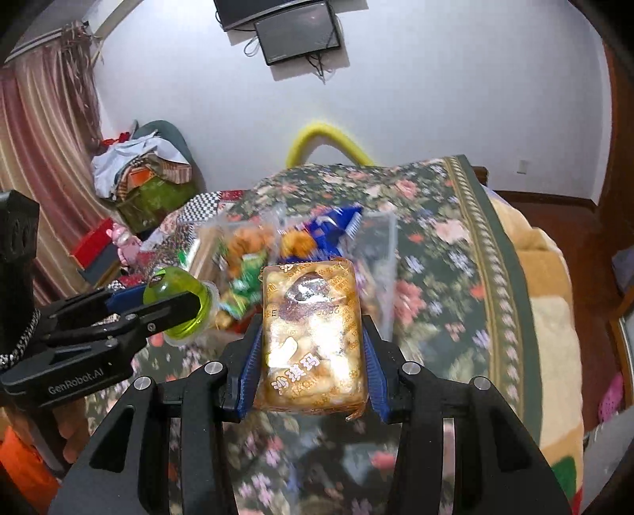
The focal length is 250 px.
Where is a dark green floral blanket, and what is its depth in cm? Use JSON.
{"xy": [463, 319], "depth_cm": 20.6}
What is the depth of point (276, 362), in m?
0.100
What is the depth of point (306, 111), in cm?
117.1
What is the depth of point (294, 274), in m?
0.121
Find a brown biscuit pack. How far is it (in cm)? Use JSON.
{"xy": [313, 367], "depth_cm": 9.7}
